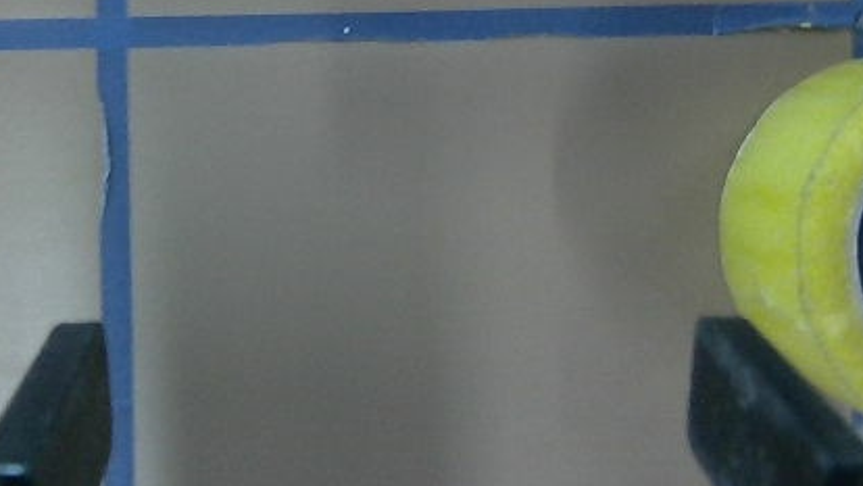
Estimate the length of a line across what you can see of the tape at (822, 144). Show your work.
Real size: about 10.1 cm
Edges: (848, 63), (848, 403)
Size in the image = 403 - 63 = 340 px
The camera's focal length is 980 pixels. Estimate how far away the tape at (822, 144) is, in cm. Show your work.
Distance = focal length * real size / size in the image = 980 * 10.1 / 340 = 29.1 cm
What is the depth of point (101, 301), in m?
0.317
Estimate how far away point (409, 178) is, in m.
0.317
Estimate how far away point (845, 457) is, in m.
0.108
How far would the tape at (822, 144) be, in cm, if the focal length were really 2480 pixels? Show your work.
Distance = focal length * real size / size in the image = 2480 * 10.1 / 340 = 73.7 cm
